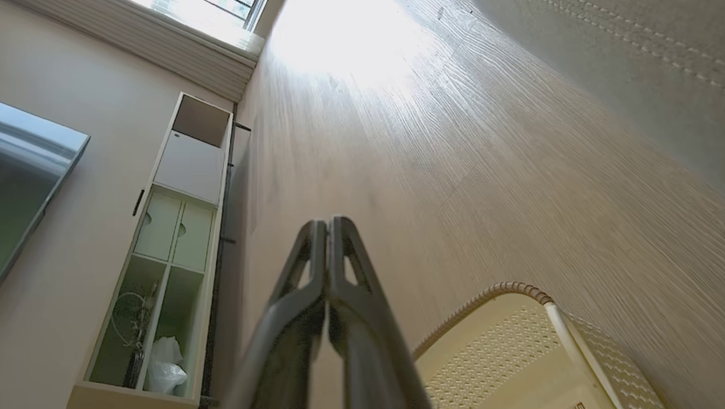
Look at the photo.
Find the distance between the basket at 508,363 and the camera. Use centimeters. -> 55.0 centimeters.
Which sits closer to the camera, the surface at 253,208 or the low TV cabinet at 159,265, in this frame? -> The low TV cabinet at 159,265.
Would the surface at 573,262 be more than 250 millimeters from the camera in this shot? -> Yes.
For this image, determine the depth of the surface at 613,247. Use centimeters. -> 55.0 centimeters.
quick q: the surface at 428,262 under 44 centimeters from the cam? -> No.
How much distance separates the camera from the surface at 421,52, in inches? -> 43.0 inches.
